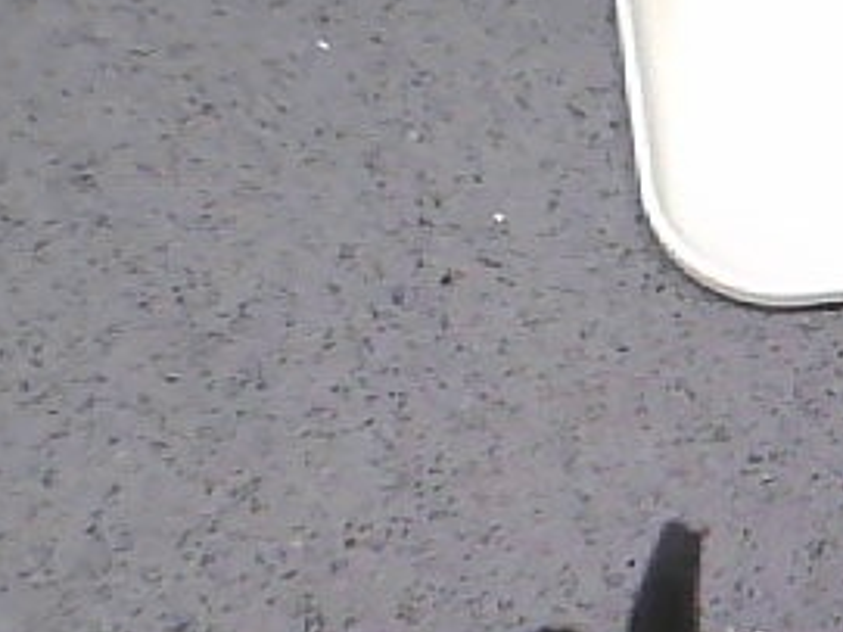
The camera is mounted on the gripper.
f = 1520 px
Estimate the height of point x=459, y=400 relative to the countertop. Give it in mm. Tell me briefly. Its height is 0 millimeters.
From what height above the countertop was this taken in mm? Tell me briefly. It's 314 millimeters up.
